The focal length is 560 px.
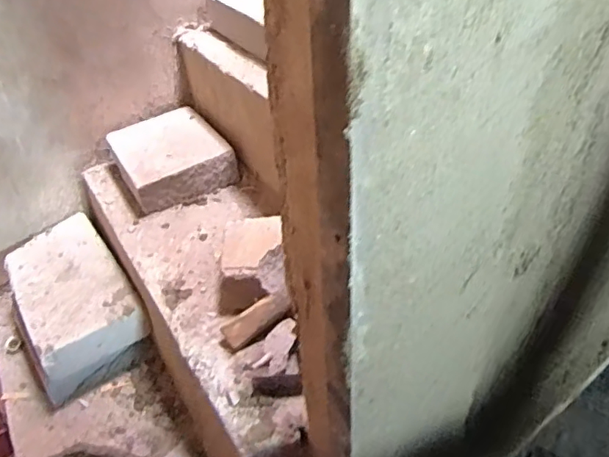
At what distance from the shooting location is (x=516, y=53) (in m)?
0.340

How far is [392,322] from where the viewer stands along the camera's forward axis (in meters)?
0.425

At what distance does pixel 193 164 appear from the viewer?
1.059 meters

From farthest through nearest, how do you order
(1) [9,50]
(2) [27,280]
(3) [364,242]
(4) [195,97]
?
(4) [195,97]
(2) [27,280]
(1) [9,50]
(3) [364,242]

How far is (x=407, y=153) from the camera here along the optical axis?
0.332 meters

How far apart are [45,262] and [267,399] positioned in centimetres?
65.2

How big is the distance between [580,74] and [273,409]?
0.494 m

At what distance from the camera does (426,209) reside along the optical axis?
372 millimetres

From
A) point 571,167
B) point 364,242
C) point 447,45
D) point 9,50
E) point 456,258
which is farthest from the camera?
point 9,50

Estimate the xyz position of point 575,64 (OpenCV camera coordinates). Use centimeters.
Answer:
(18.8, -11.5, 41.4)

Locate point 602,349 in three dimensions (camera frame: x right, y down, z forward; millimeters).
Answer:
(358, 146, 730)

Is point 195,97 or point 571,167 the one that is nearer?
point 571,167

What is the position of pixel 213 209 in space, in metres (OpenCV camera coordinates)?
(-0.175, -0.037, 1.059)

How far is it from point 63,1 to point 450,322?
89.4 centimetres

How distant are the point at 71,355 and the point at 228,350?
0.351m

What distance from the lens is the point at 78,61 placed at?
106.0 cm

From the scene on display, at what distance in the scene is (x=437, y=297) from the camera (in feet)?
1.444

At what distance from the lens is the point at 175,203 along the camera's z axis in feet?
3.520

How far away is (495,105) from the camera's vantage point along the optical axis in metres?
0.353

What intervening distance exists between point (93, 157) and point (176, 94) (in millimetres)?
237

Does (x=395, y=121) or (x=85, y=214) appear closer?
(x=395, y=121)

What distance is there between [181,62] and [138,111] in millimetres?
146

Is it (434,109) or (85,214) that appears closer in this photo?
(434,109)
